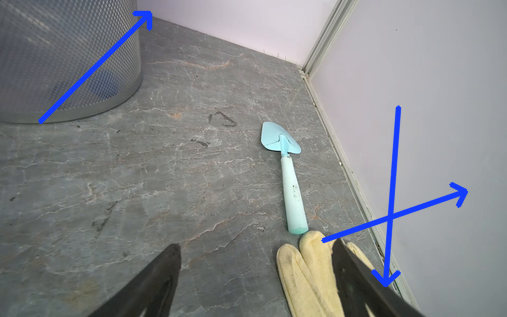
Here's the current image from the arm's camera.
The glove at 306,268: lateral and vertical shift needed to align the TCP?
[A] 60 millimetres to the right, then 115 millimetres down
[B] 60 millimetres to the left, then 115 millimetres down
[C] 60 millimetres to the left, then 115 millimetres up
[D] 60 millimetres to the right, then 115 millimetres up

A

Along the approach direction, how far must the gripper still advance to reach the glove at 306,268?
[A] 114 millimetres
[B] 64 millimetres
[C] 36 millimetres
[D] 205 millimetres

B

